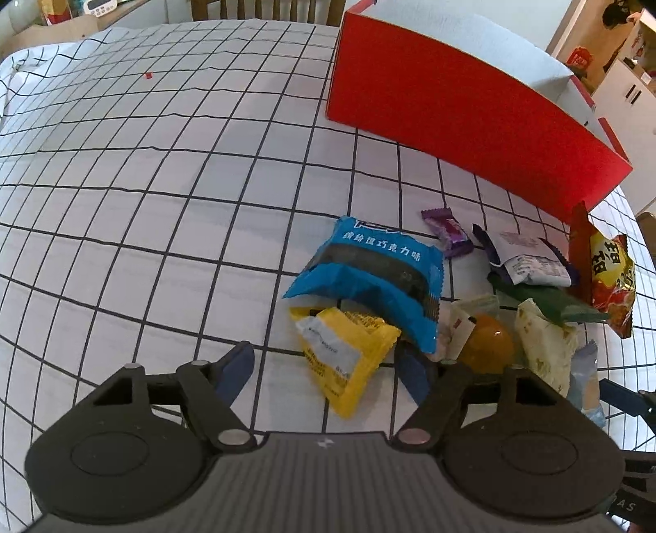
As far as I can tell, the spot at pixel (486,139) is 8.2 in from the camera.
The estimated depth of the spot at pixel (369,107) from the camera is 8.8 in.
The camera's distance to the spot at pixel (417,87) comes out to 7.5 in.
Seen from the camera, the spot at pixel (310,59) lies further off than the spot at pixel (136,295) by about 5.4 in.
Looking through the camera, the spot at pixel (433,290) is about 6.1 in away.
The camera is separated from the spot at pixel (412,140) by 9.4 in.
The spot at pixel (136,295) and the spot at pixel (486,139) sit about 11.0 in from each other.
